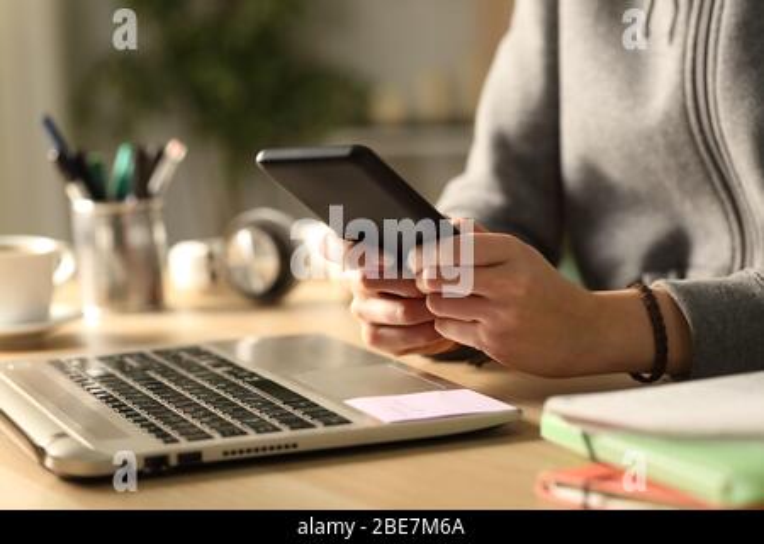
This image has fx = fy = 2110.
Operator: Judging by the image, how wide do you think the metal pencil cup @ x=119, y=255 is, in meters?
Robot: 0.075 m
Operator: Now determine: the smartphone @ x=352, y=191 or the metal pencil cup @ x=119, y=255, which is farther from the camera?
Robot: the metal pencil cup
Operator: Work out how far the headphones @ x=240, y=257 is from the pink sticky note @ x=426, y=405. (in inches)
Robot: 20.6 in
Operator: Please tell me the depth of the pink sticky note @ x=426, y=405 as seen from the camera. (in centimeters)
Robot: 132.3 cm
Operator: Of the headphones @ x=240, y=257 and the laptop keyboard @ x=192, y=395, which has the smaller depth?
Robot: the laptop keyboard
